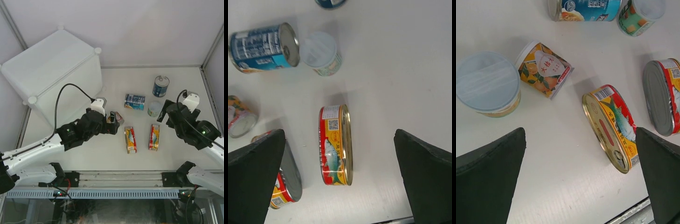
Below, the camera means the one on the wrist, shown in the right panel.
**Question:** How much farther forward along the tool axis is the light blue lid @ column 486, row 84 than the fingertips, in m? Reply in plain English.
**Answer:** The fingertips would draw level with the light blue lid @ column 486, row 84 after a forward move of 0.08 m.

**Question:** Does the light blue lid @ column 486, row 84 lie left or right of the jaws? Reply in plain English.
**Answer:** Horizontally, the light blue lid @ column 486, row 84 is offset from the gripper to the left.

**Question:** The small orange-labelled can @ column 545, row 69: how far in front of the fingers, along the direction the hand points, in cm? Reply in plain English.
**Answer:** The forward offset of the small orange-labelled can @ column 545, row 69 from the gripper's fingertips along the approach axis is 13 cm.

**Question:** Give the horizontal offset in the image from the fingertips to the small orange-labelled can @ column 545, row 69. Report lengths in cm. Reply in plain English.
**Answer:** The side-to-side move that centers the gripper on the small orange-labelled can @ column 545, row 69 is 5 cm to the left.

